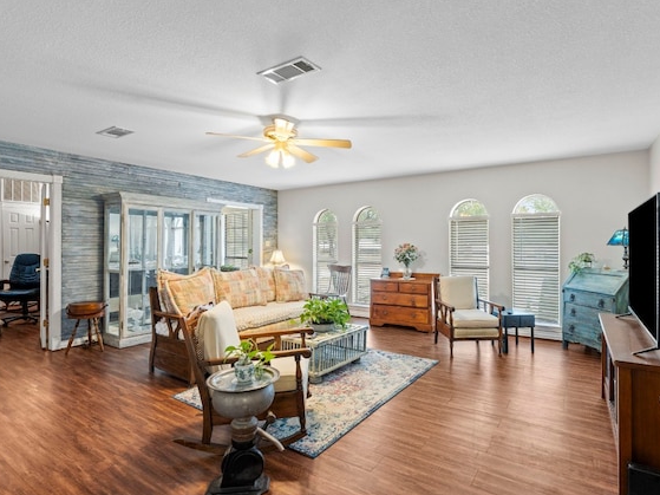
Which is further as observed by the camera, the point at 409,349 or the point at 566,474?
the point at 409,349

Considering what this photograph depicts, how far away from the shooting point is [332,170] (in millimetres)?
5945

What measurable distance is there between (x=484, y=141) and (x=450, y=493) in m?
3.57

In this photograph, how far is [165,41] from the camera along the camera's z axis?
225 centimetres

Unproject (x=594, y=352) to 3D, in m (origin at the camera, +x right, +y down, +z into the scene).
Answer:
(3.32, 1.31, 4.47)

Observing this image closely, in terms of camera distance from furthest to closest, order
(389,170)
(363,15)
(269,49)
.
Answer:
(389,170) → (269,49) → (363,15)

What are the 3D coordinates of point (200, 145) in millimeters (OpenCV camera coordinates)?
(-1586, -1249, 4579)

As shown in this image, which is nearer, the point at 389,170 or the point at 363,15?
the point at 363,15

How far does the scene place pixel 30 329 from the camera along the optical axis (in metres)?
6.25

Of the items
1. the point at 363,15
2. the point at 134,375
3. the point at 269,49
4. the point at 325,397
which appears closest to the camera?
the point at 363,15

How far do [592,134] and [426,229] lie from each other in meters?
2.81

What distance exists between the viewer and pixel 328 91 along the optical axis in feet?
9.51

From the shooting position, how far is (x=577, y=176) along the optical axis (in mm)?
4926

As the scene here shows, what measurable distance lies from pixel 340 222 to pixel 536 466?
5.46 metres

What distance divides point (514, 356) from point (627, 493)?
8.70ft

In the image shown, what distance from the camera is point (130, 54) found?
2413 mm

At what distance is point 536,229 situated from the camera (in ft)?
17.4

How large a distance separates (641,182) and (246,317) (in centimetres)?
523

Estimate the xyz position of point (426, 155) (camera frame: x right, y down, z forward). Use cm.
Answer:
(131, -124, 489)

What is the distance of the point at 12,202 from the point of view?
826 cm

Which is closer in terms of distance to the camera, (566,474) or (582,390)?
(566,474)

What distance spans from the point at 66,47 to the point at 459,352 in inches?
186

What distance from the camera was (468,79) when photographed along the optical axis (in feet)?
8.74
